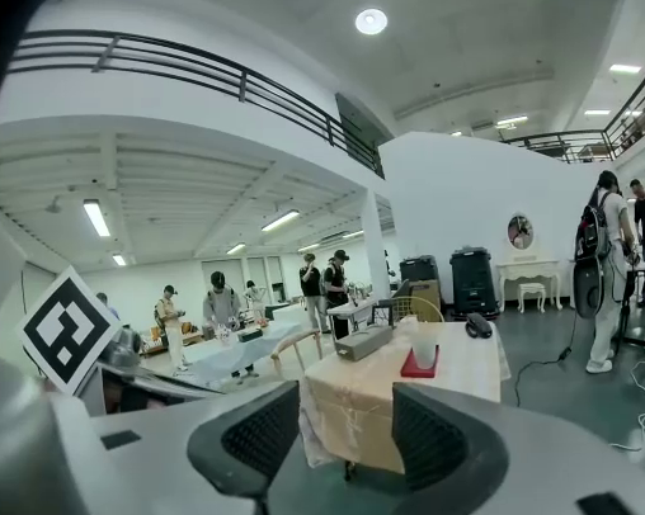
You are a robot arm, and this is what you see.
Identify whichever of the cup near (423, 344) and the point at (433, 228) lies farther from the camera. point at (433, 228)
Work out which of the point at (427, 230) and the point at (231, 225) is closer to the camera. point at (427, 230)
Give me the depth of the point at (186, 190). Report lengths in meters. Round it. 2.5
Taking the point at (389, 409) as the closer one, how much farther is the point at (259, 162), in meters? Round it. 2.0
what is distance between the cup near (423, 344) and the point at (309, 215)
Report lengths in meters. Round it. 4.2
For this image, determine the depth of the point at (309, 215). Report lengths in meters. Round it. 4.4
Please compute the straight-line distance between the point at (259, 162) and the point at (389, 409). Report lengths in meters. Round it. 2.8
